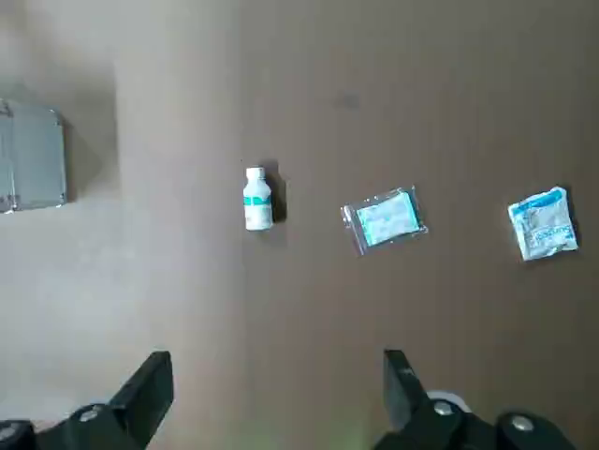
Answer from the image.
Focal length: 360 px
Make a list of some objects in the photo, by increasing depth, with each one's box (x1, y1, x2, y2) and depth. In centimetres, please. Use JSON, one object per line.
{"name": "white plastic bottle", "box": [243, 167, 273, 231], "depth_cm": 57.5}
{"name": "blue and white packet", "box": [508, 187, 578, 261], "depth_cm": 59.6}
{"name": "blue and white packet", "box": [341, 187, 428, 255], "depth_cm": 61.5}

